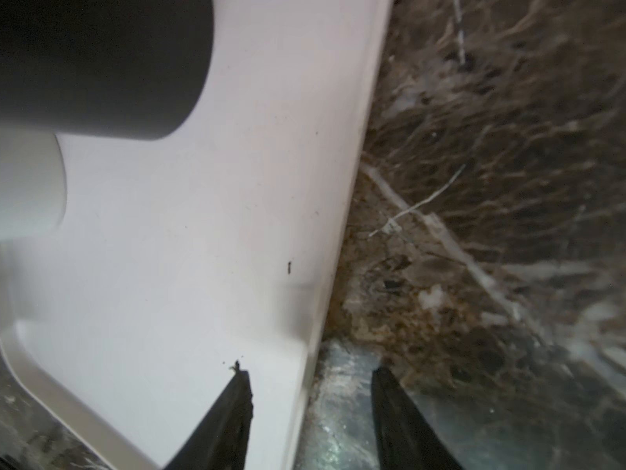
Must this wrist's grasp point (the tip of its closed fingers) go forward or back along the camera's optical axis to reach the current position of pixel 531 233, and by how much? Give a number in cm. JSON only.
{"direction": "back", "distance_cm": 2.0}

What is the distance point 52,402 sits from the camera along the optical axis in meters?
0.209

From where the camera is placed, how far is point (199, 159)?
4.39 inches

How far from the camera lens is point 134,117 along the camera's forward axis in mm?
94

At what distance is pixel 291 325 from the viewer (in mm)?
112

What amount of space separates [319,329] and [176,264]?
7.8 cm

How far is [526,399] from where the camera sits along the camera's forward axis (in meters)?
0.083

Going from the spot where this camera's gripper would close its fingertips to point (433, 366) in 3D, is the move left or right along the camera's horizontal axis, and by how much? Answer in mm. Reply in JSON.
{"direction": "right", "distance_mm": 43}

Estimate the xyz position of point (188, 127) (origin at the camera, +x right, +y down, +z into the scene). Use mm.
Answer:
(-52, -42, 110)

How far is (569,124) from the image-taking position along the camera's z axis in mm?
67

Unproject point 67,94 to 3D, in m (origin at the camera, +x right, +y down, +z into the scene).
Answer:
(-0.070, -0.038, 0.075)

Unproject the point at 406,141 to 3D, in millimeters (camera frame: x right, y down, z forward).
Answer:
(29, -27, 82)

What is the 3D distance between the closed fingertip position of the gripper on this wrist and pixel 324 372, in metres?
0.018

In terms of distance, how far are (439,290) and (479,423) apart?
0.151 ft

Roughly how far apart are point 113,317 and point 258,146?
0.477 ft

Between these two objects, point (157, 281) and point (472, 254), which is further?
point (157, 281)

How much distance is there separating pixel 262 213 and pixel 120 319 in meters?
0.125

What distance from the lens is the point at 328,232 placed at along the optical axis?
0.097 m

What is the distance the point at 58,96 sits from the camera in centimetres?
7.4

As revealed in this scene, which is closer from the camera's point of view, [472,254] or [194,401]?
[472,254]

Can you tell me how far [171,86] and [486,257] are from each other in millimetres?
118

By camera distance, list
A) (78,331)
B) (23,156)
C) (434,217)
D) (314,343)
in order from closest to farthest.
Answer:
(434,217) < (314,343) < (23,156) < (78,331)

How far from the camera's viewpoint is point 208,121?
0.106 m

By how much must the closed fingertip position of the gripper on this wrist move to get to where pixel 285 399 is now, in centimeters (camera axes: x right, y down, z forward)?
(-1.2, 2.2, 2.8)

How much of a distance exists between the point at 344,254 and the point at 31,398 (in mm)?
369

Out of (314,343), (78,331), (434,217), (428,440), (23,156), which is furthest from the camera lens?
(78,331)

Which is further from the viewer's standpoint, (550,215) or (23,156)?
(23,156)
